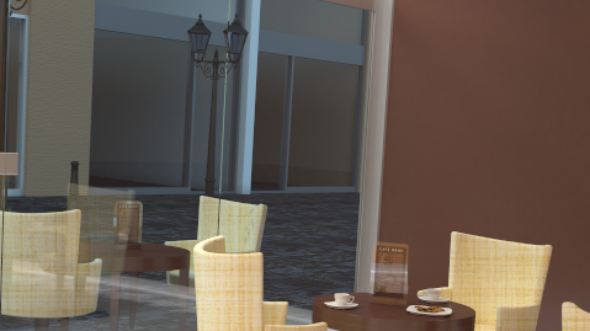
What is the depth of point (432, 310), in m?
5.688
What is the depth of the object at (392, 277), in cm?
587.3
